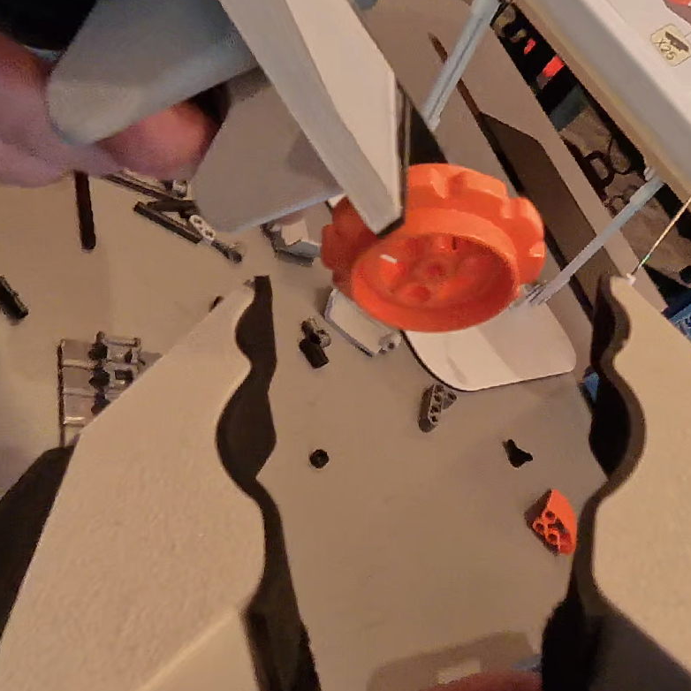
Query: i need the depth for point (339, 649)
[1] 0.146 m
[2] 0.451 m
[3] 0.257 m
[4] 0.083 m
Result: [3] 0.257 m
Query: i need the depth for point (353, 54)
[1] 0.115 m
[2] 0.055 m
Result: [1] 0.115 m
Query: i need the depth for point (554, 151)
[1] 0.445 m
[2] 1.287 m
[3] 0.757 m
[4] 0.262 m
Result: [3] 0.757 m
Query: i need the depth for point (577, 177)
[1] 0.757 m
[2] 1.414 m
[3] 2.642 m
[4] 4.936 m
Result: [1] 0.757 m
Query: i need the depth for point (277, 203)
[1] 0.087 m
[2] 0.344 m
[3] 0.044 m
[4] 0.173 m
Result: [4] 0.173 m
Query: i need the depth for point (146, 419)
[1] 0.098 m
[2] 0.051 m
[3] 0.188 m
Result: [1] 0.098 m
